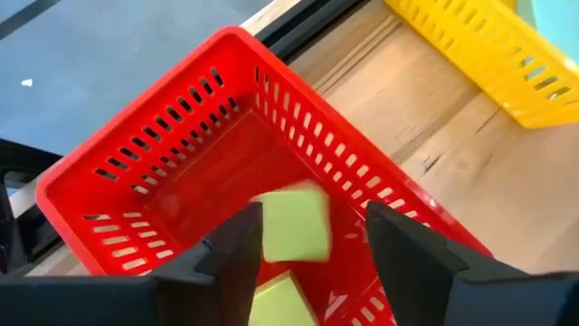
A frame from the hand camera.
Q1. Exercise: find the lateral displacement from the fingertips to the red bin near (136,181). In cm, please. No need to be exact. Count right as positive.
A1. -9

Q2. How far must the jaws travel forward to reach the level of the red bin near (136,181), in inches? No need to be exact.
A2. 2

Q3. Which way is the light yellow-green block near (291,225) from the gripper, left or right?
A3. left

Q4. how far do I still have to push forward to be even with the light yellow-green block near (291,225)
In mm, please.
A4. 12

